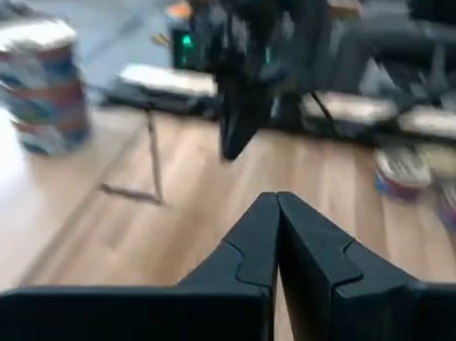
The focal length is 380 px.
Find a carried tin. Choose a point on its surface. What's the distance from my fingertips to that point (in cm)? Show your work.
Where the fingertips would meet: pixel (280, 211), depth ≈ 11.0 cm
Carried tin: pixel (402, 170), depth ≈ 60.5 cm
Forward = object depth − fingertip depth = 60.5 − 11.0 = 49.5 cm
Right of the fingertips ≈ 24.2 cm
Down from the fingertips ≈ 2.2 cm
Total distance = √(forward² + right² + down²) = √(49.5² + 24.2² + 2.2²) = 55.1 cm
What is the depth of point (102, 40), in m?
3.260
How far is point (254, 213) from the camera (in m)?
0.088
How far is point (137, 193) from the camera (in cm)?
58.8
